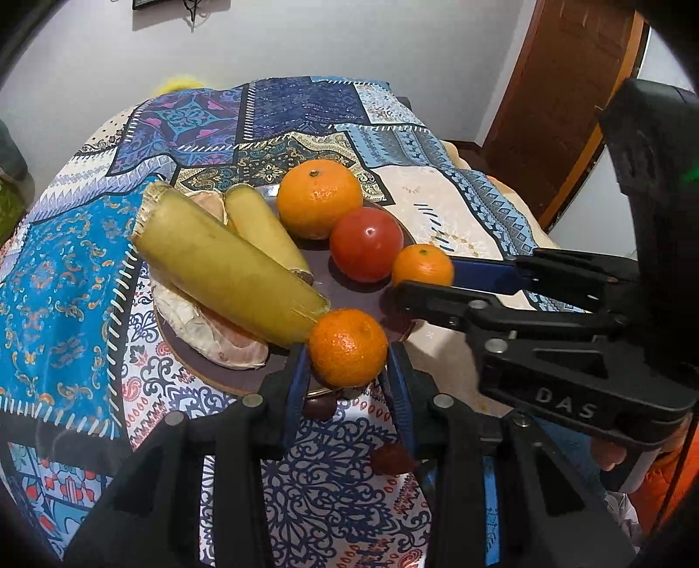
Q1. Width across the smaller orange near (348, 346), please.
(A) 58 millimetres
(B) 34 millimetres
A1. B

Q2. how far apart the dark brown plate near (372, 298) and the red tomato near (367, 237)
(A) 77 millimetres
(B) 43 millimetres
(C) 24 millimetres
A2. B

